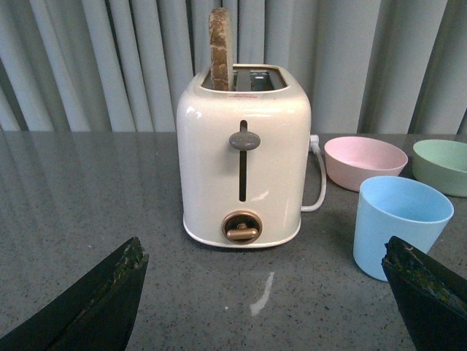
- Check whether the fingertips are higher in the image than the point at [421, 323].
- Yes.
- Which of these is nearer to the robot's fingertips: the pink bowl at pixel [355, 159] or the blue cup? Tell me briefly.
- The answer is the blue cup.
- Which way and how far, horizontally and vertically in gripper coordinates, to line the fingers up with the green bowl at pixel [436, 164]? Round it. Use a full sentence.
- It's 11 in to the right and 4 in down in the gripper's frame.
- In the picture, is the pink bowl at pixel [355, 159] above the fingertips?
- Yes.
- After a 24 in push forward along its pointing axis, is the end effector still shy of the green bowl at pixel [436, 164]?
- No
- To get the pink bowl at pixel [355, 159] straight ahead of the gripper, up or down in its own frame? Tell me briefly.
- Move down.
